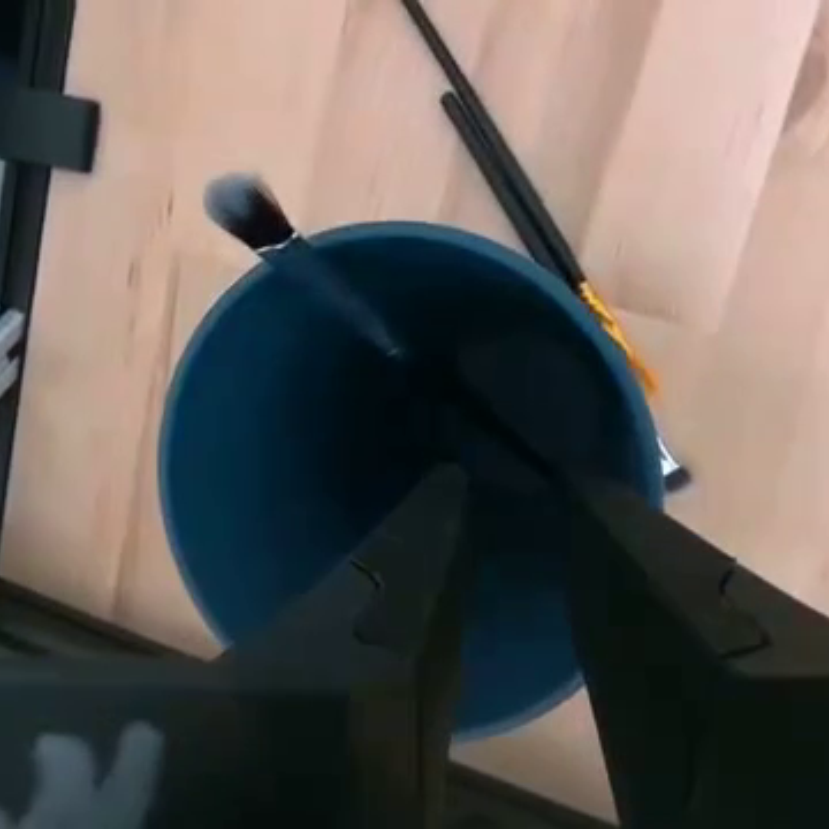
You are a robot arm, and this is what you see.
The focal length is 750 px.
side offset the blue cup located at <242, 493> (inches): left 1.9
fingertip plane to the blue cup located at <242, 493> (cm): 2.3
